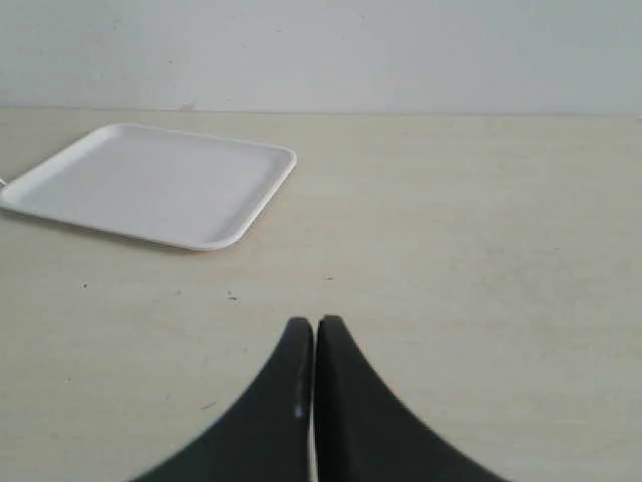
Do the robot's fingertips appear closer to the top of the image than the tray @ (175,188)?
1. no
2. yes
1
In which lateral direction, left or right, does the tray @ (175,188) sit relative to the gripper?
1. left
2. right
1
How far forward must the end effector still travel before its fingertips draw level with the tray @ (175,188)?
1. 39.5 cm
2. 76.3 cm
1
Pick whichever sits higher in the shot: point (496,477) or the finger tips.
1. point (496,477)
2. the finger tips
2
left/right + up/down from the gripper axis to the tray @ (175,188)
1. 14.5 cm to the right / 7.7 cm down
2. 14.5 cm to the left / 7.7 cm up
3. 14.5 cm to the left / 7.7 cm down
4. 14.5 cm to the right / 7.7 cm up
3
